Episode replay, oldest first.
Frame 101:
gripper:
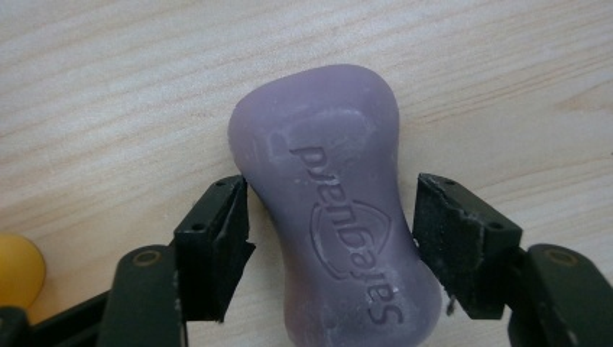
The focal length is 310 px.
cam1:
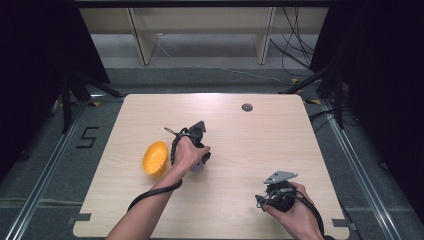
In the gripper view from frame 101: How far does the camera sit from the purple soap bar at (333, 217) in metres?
0.078
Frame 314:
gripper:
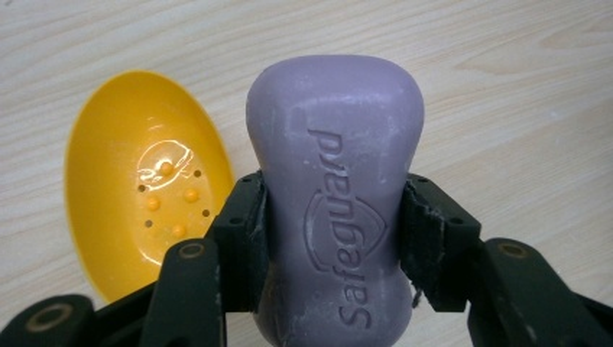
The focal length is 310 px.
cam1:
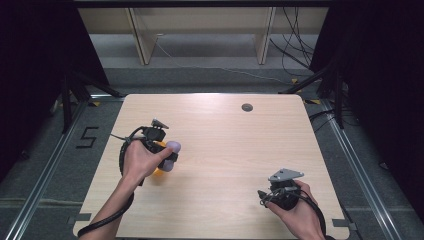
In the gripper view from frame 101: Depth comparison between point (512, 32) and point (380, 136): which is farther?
point (512, 32)
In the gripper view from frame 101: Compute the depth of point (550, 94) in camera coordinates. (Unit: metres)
0.117
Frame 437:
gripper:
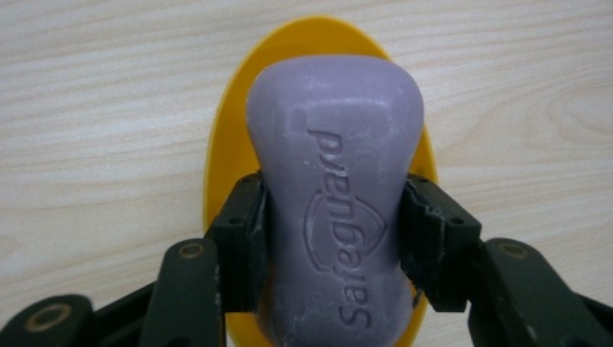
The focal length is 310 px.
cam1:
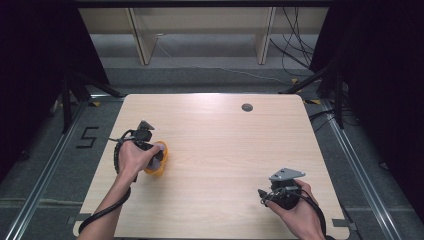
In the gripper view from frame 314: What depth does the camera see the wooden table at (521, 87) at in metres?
0.257
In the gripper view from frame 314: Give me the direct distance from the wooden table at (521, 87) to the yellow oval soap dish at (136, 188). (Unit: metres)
0.296
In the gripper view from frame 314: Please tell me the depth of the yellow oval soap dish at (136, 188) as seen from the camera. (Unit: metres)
0.176
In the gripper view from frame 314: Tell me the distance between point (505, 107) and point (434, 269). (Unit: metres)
0.235
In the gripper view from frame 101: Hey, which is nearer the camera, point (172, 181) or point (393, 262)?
point (393, 262)
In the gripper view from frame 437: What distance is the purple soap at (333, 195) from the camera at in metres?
0.077
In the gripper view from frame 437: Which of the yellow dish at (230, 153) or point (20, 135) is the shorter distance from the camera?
yellow dish at (230, 153)
